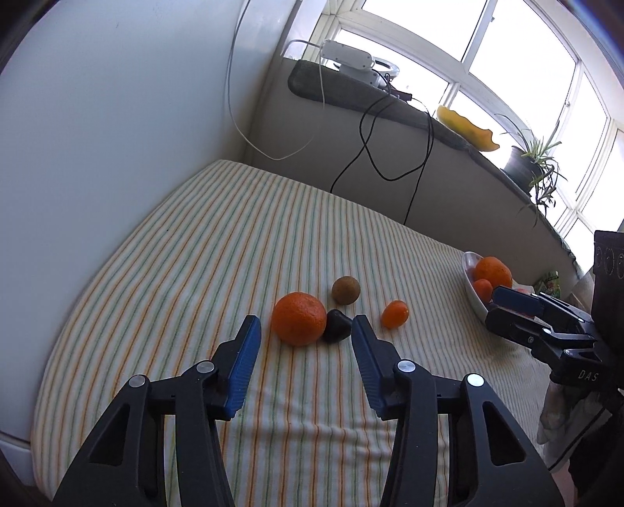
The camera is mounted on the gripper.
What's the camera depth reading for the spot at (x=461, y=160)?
Around 446 mm
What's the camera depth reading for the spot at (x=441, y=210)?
Around 542 mm
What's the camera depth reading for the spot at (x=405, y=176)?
Around 497 mm
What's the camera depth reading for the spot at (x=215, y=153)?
Around 326 mm
